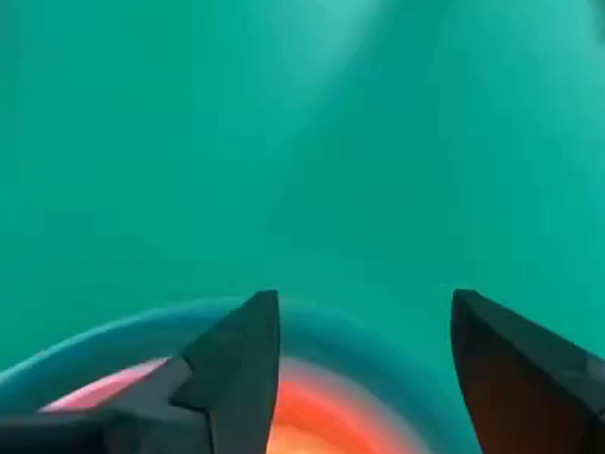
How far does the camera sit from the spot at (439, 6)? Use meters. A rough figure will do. 0.38 m from the camera.
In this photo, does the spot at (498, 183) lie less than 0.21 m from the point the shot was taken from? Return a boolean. False
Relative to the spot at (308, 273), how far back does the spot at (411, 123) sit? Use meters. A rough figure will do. Looks like 0.06 m.
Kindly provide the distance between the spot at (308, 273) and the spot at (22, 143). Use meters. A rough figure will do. Looks like 0.15 m.
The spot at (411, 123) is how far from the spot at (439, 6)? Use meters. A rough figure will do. My estimate is 0.12 m.
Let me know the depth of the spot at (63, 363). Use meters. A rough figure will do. That's 0.20 m.
